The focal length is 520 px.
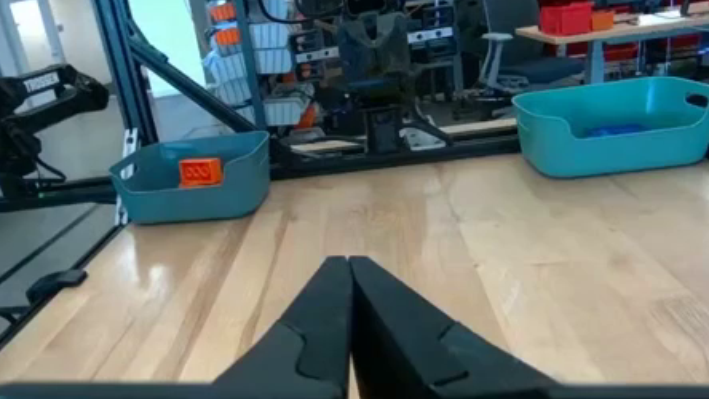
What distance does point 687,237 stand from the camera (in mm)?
466

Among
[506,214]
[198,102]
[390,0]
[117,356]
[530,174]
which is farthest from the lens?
[198,102]

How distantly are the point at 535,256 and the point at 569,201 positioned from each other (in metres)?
0.126

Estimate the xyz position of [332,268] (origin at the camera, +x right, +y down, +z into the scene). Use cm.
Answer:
(-0.4, 1.3, 9.8)

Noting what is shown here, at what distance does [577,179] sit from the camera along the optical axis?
2.011 ft

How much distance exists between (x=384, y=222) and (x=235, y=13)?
2.304 metres

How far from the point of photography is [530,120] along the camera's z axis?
622mm

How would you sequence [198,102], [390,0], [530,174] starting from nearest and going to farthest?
[390,0]
[530,174]
[198,102]

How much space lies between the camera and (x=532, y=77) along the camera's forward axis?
3.449 m

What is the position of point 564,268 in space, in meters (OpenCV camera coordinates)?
(0.168, 0.056, 0.440)

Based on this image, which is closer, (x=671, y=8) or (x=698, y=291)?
(x=698, y=291)

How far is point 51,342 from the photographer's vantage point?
0.411 metres

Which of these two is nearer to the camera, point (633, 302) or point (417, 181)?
point (633, 302)

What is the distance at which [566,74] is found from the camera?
337.1 cm

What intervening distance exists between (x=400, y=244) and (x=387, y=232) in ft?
0.109

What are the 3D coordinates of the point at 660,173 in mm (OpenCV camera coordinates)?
(330, -29, 599)

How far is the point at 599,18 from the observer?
93.42 inches

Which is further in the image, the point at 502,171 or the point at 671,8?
the point at 671,8

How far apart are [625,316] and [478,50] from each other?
3.588m

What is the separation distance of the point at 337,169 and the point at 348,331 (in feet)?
2.185

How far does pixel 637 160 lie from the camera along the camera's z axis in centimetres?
60.2

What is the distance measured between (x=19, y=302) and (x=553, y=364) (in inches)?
18.92

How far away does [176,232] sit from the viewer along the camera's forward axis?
605 mm
